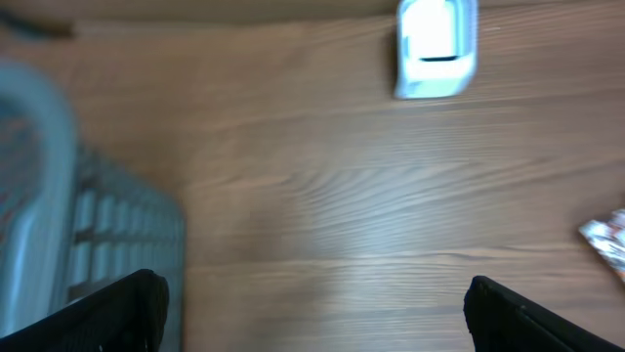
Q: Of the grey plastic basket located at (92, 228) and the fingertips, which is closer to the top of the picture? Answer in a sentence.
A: The grey plastic basket located at (92, 228) is nearer the top of the picture than the fingertips.
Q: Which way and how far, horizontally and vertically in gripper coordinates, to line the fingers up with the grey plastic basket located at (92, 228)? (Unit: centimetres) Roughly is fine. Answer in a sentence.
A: Move the gripper 15 centimetres left and 6 centimetres down.
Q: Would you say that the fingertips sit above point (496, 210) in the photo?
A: No.
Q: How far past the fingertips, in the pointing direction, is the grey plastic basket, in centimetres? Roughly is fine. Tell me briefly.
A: Around 11 centimetres forward.
